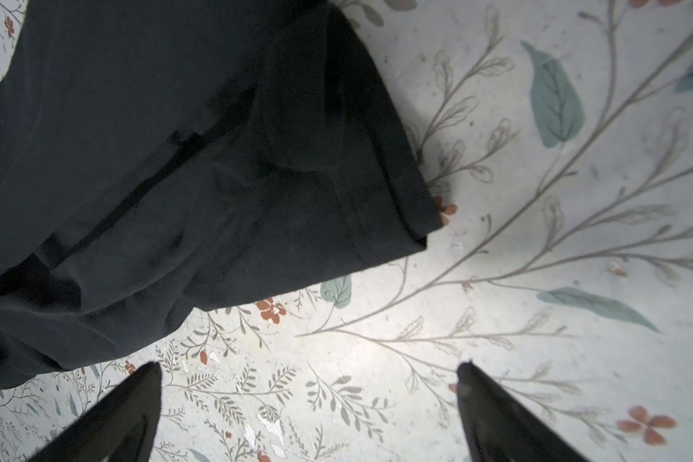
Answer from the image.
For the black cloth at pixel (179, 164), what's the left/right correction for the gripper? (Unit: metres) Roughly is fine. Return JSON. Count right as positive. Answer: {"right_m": -0.07}
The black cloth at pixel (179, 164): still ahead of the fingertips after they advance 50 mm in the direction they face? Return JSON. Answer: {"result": true}
